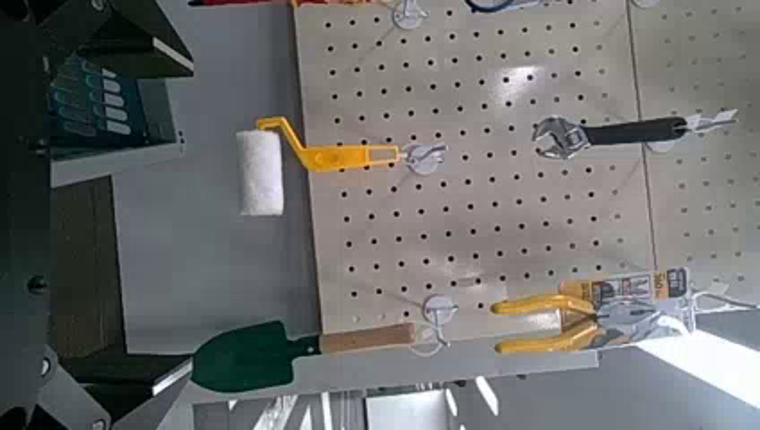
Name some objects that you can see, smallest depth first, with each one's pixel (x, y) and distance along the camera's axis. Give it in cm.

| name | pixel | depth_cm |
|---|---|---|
| yellow paint roller | [260, 149] | 36.1 |
| yellow pliers | [579, 335] | 36.5 |
| beige pegboard | [499, 219] | 45.0 |
| beige pegboard | [692, 56] | 45.6 |

